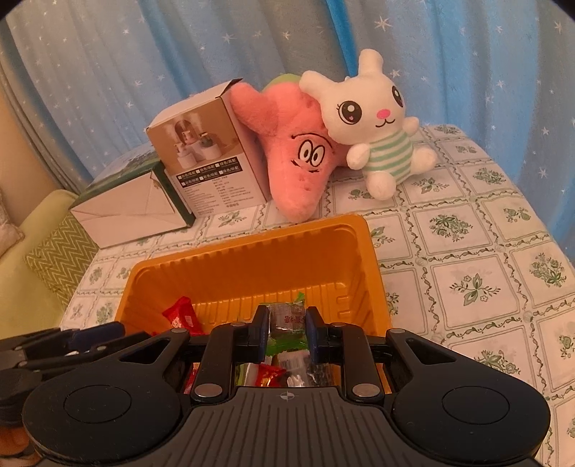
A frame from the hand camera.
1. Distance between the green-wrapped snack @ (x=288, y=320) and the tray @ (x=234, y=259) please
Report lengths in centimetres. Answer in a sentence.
The distance separating the green-wrapped snack @ (x=288, y=320) and the tray @ (x=234, y=259) is roughly 14.1 cm.
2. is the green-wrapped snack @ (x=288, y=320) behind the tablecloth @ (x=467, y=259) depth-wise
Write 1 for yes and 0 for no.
0
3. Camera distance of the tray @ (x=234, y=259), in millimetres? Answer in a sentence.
Along the camera's viewing axis, the tray @ (x=234, y=259) is 262 mm out.
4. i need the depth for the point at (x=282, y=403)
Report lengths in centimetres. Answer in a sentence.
The distance between the lens and the point at (x=282, y=403) is 5.3 cm.
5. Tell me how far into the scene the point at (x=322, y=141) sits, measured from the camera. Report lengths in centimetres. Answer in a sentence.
The point at (x=322, y=141) is at a depth of 34.0 cm.
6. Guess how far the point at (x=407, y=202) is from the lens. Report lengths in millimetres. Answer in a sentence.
The point at (x=407, y=202) has a depth from the camera of 317 mm.
